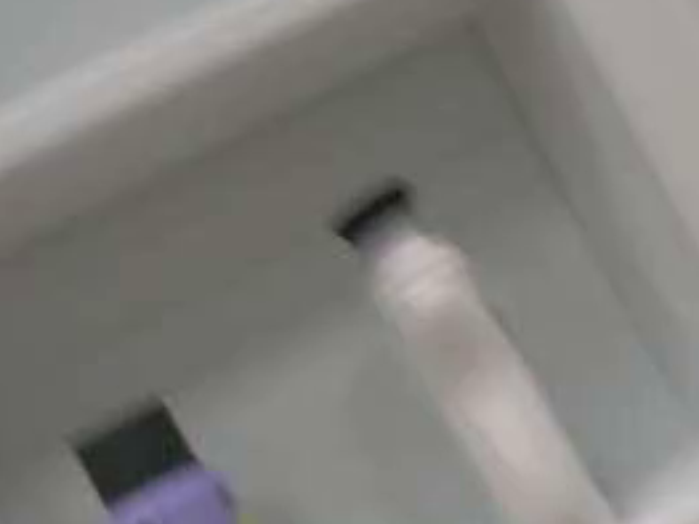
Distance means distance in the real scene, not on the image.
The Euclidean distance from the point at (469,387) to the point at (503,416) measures 16 millimeters.
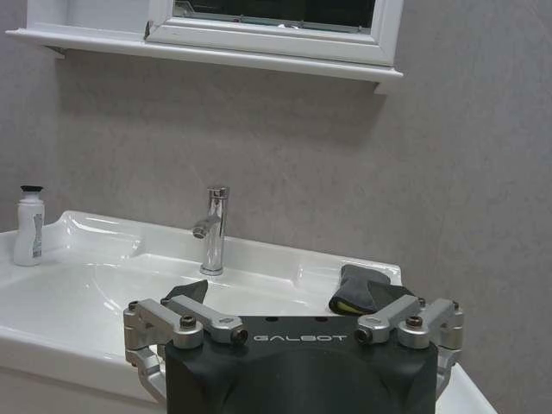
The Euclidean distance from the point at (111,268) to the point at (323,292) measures 438 millimeters.
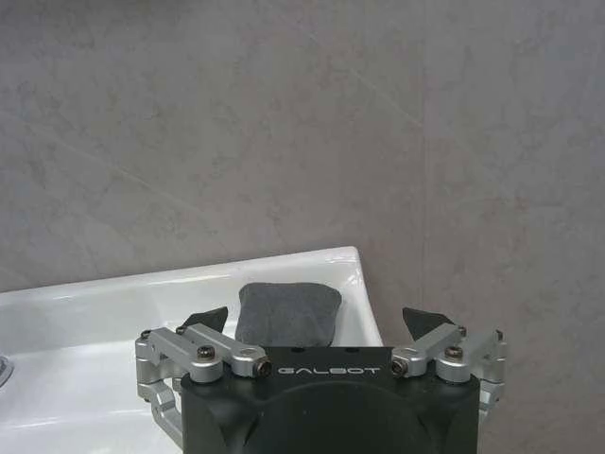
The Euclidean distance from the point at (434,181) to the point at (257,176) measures 179 millimeters.
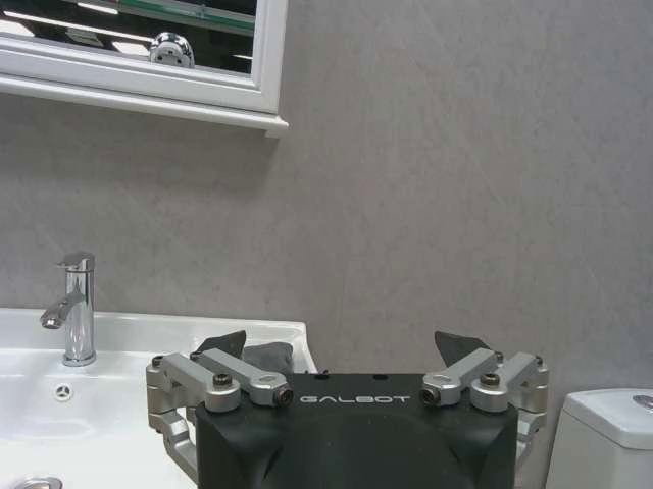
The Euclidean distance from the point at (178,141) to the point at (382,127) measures 396 millimeters.
